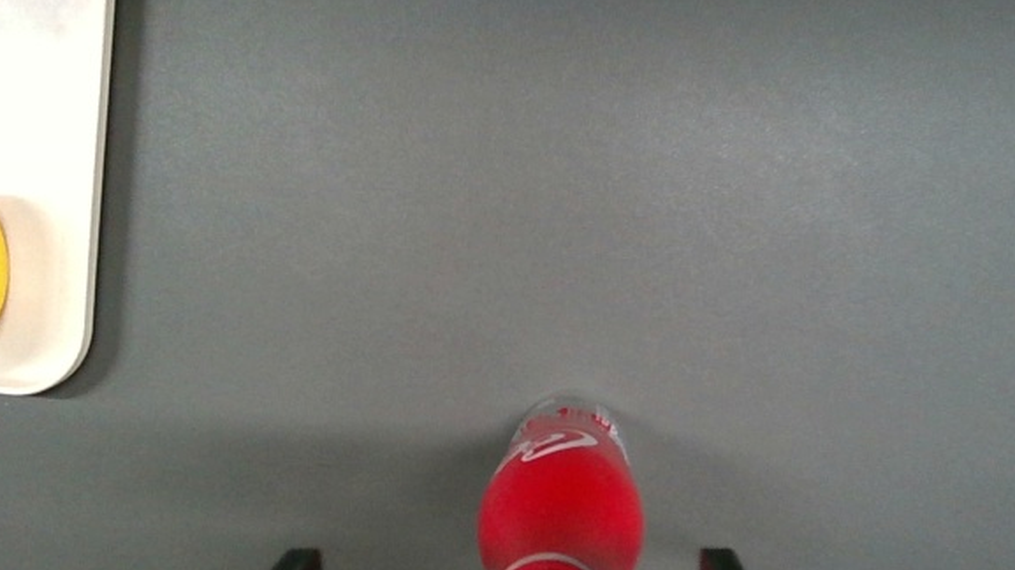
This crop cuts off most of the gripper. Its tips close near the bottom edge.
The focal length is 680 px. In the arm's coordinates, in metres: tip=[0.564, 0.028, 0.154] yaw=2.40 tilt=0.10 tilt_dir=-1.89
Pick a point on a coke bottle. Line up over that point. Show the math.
Coke bottle: pixel (558, 551)
Going straight down, the gripper lands at: (503, 564)
Error right in the picture ≈ 0.012 m
Error up in the picture ≈ -0.001 m
Picture right, in the arm's axes = (cos(yaw), sin(yaw)) = (cos(2.40), sin(2.40)) = (-0.737, 0.675)
Picture up, in the arm's axes = (-sin(yaw), cos(yaw)) = (-0.675, -0.737)
Move = error right * picture right + error up * picture up = 0.012 * (-0.737, 0.675) + (-0.001) * (-0.675, -0.737) = (-0.008, 0.009) m
Target = tip + move = (0.564, 0.028) + (-0.008, 0.009) = (0.556, 0.037) m
Length of the move = sqrt((-0.008)^2 + 0.009^2) = 0.012 m
Lined up before the move (within 0.02 m)? 0.012 < 0.02, so yes
